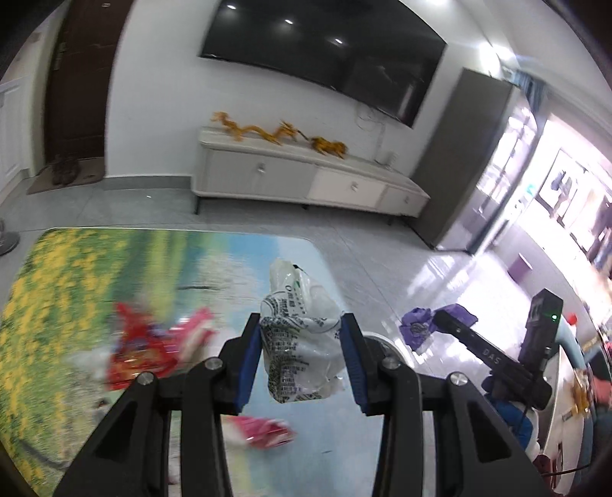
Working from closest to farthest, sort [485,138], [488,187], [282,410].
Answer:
[282,410] → [485,138] → [488,187]

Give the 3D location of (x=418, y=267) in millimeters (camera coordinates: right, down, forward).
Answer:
(829, 68, 1540)

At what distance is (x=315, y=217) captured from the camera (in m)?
1.527

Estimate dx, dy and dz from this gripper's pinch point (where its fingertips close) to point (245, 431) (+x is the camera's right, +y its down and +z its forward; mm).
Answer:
(-52, 124, 36)

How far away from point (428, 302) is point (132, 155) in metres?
1.979

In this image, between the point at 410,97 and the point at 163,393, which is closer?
the point at 163,393

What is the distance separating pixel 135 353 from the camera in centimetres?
16.1

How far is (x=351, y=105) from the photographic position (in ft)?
4.249

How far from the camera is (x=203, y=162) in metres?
0.974

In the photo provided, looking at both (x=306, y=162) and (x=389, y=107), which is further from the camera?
(x=389, y=107)

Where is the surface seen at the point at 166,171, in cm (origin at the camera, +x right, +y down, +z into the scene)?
(-81.9, -52.3, 117.7)

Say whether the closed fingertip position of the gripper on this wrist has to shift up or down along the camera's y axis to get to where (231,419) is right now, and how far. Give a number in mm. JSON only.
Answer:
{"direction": "down", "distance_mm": 116}

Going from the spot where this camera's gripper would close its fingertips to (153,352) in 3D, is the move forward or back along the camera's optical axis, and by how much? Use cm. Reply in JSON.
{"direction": "forward", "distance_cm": 4.5}

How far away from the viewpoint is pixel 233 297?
0.313m

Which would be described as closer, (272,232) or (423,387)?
(423,387)

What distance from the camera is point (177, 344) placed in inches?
8.26

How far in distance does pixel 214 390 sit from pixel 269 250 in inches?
13.72

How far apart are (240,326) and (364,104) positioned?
1610 mm

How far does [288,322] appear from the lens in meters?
0.111

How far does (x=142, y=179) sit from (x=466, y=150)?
7.753ft

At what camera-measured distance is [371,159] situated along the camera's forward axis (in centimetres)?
169.2

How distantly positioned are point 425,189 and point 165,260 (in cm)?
211.6

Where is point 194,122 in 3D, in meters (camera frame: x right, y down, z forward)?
(-0.598, -0.752, 1.044)

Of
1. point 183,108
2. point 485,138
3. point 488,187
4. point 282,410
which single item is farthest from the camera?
point 488,187

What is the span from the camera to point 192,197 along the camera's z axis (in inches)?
49.08

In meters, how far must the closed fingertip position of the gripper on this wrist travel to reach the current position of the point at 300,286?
0.018

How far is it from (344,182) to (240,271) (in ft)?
3.941
